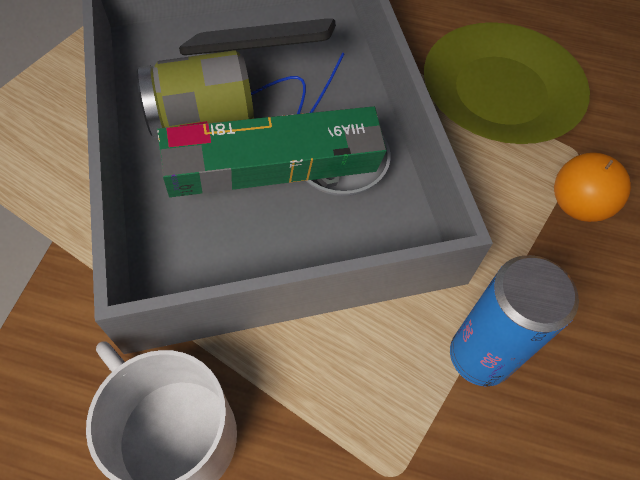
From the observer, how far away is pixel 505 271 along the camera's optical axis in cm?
36.3

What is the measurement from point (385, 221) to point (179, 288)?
196 mm

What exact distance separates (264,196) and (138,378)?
207 mm

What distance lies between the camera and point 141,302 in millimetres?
408

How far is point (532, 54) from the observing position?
0.64 meters

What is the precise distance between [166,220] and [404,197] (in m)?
0.23

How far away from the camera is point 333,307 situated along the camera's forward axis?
1.579 ft

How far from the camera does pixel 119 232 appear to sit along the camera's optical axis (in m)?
0.49

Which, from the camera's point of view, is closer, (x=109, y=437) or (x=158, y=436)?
(x=109, y=437)

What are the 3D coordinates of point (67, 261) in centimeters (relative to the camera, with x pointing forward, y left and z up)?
(50.6, 22.5, -1.9)

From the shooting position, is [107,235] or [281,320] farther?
[281,320]

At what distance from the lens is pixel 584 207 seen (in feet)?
1.66

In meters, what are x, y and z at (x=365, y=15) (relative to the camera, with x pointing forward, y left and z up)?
(0.635, -0.051, 0.250)

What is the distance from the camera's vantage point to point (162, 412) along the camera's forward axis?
1.446 ft

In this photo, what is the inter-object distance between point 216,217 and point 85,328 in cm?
14.8

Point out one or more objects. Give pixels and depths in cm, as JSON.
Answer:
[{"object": "box", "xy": [270, 150], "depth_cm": 48.1}, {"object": "can", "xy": [513, 319], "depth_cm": 35.0}]

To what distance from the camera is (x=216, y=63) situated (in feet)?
1.71

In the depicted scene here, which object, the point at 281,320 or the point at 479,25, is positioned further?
the point at 479,25
